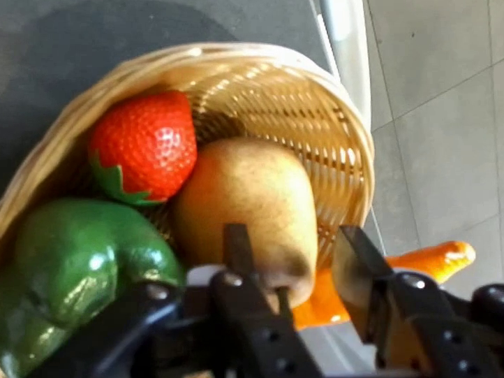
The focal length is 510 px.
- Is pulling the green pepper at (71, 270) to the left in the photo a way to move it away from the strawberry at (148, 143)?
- yes
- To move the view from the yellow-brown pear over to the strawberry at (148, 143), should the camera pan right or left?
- left
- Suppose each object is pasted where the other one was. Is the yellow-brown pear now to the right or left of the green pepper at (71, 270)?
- left
